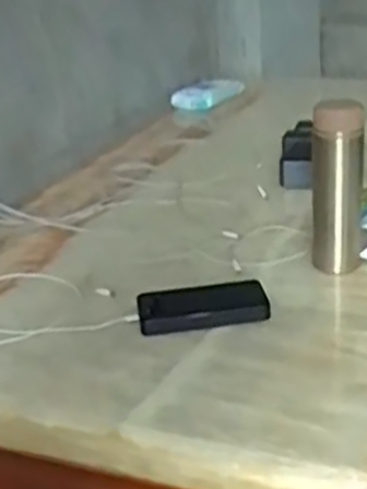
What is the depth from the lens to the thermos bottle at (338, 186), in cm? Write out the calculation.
Edge pixels: (337, 98), (337, 274)
Real size across the view ~ 22.9 cm
Size in the image = 274 - 98 = 176 px
Focal length ~ 800 px
Depth = focal length * real size / size in the image = 800 * 22.9 / 176 = 104.1 cm
